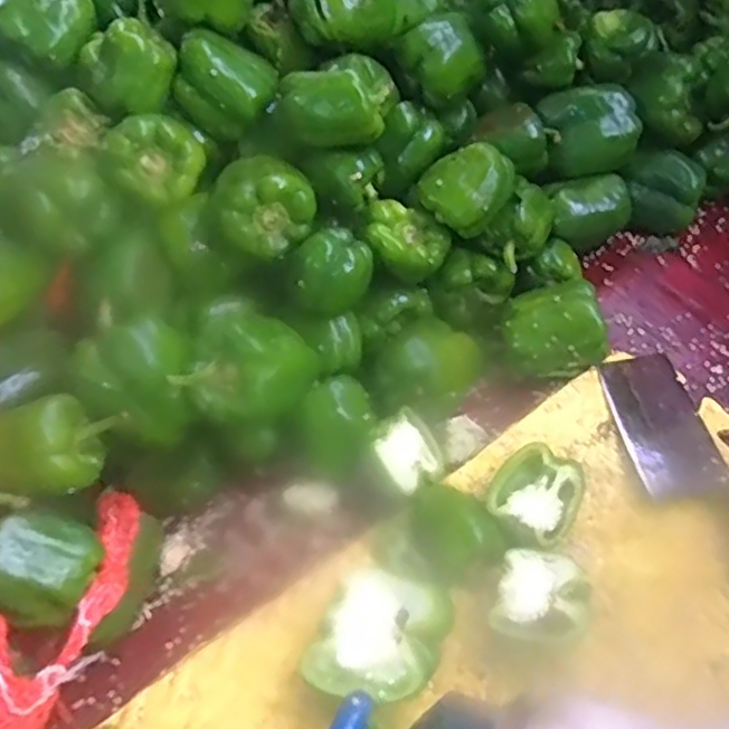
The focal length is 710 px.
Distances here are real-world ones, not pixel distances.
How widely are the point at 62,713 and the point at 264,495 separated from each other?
18.4cm

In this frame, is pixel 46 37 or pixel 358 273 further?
pixel 46 37

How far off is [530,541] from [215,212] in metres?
0.326

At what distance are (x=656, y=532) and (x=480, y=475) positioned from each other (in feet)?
0.437

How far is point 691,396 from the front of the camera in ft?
1.781

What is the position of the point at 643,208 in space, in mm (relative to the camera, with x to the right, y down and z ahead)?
(272, -152, 653)

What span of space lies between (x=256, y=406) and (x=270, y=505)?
0.099m

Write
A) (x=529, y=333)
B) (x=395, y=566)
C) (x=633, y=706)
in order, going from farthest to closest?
(x=529, y=333) > (x=395, y=566) > (x=633, y=706)

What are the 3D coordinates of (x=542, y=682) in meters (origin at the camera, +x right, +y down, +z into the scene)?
(0.113, 0.198, 0.448)

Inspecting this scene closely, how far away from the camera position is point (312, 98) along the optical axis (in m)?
0.542

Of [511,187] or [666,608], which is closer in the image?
[666,608]

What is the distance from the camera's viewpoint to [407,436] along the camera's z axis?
0.545 metres

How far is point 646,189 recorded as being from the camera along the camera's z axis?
0.640m

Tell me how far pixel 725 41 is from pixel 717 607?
512 mm

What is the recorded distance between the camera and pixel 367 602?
1.559 ft

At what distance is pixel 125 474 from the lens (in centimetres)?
58.2

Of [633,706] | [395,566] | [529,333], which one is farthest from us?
[529,333]

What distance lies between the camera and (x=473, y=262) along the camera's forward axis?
595 millimetres

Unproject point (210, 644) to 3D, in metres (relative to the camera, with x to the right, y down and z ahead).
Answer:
(-0.101, 0.191, 0.529)

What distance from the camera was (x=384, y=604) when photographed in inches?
18.64

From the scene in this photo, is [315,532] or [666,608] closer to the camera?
[666,608]

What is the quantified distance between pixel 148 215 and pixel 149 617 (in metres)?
0.295

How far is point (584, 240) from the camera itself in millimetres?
626
